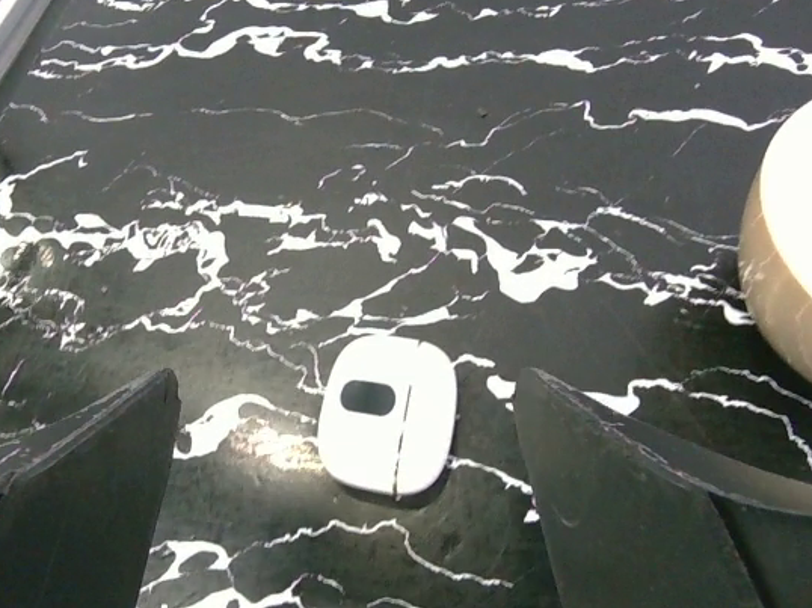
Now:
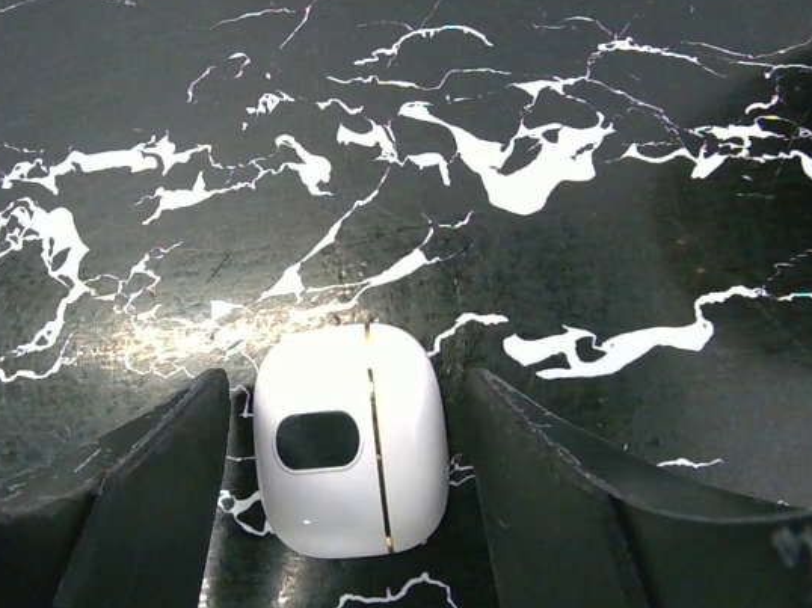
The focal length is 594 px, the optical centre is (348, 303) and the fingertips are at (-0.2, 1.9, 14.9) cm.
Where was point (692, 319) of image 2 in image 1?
[625, 393]
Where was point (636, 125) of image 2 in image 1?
[612, 262]
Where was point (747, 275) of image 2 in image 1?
[671, 373]
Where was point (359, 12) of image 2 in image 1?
[443, 157]
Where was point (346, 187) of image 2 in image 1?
[406, 260]
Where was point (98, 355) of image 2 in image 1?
[214, 326]
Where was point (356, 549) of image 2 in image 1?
[369, 478]
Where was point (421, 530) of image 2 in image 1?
[418, 482]
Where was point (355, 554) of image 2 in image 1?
[364, 485]
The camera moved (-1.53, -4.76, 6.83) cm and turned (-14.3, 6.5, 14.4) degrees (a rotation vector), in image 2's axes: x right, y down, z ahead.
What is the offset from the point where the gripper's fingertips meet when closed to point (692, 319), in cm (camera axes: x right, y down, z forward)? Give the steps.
In image 1: (625, 393)
Lens distortion: small
Without the rotation = (625, 393) rotated by (14.3, -6.5, -14.4) degrees = (544, 184)
Shift in x = 544 - 692 = -148 px
Pixels from centre = 544 - 348 = 196 px
Depth = (focal length * move right - pixels from centre * move ahead) / shift = (594 * (-1.53) - 196 * 6.83) / (-148) = (-908.82 - 1338.68) / (-148) = -2247.5 / (-148) = 15.2 cm
Right of the camera = (x - centre x) * depth / focal length = (692 - 348) * 15.2 / 594 = 8.8 cm
Down from the camera = (y - centre y) * depth / focal length = (319 - 303) * 15.2 / 594 = 0.4 cm
Offset = (right, down, depth) - fingertips = (8.8, 0.4, 15.2) - (-0.2, 1.9, 14.9) = (9.0, -1.5, 0.3) cm
Is that point where the fingertips would close? no
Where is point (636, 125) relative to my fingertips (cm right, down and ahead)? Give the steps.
In image 1: (612, 262)
Lens distortion: small
Without the rotation = (612, 262) rotated by (14.3, -6.5, -14.4) degrees = (512, 55)
Shift in x = 512 - 636 = -124 px
Pixels from centre = 512 - 348 = 164 px
Depth = (focal length * move right - pixels from centre * move ahead) / shift = (594 * (-1.53) - 164 * 6.83) / (-124) = (-908.82 - 1120.12) / (-124) = -2028.94 / (-124) = 16.4 cm
Right of the camera = (x - centre x) * depth / focal length = (636 - 348) * 16.4 / 594 = 8.0 cm
Down from the camera = (y - centre y) * depth / focal length = (125 - 303) * 16.4 / 594 = -4.9 cm
Offset = (right, down, depth) - fingertips = (8.0, -4.9, 16.4) - (-0.2, 1.9, 14.9) = (8.2, -6.8, 1.5) cm
Is that point where the fingertips would close? no
